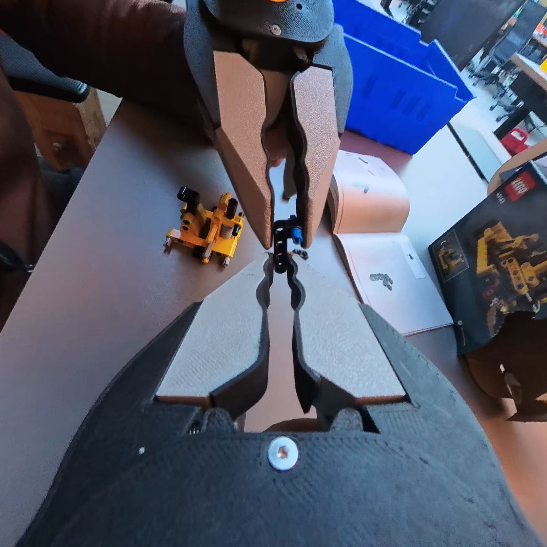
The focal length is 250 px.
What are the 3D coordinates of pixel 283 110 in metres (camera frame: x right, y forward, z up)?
(0.008, 0.174, 0.110)

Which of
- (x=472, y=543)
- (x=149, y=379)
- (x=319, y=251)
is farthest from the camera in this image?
(x=319, y=251)

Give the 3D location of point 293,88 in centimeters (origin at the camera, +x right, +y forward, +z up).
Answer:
(1.2, 13.9, 10.0)

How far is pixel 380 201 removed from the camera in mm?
280

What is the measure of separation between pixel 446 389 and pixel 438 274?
27.0cm

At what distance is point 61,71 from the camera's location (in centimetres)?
27.2

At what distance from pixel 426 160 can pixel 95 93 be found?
3.745 ft

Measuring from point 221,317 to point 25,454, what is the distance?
13.5cm

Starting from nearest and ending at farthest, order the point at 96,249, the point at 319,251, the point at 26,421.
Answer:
the point at 26,421, the point at 96,249, the point at 319,251

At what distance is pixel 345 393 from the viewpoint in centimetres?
6.4

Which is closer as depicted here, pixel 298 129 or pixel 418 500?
pixel 418 500

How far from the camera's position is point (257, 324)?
8.6 cm

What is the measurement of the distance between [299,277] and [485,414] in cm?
23.7

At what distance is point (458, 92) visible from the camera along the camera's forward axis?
375 millimetres

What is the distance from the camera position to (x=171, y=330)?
84 mm

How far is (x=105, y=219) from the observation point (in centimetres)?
20.8

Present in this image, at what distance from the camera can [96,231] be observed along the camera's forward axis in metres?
0.201

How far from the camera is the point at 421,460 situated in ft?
0.154

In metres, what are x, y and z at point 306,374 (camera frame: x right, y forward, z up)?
(0.010, 0.069, -0.028)

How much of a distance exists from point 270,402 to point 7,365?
0.502 ft

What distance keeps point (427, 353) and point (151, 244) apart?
0.263 m
